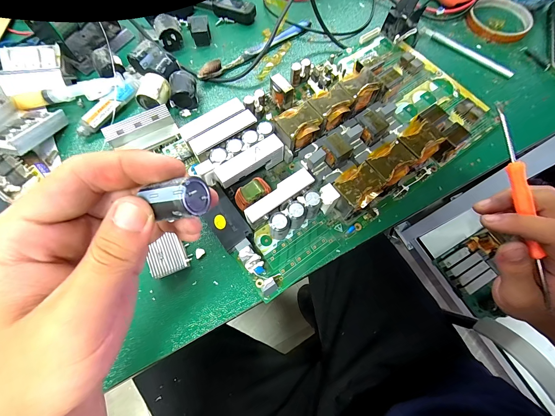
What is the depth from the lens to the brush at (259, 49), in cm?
34.3
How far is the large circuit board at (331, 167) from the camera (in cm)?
28.3
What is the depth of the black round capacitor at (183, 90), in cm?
31.0
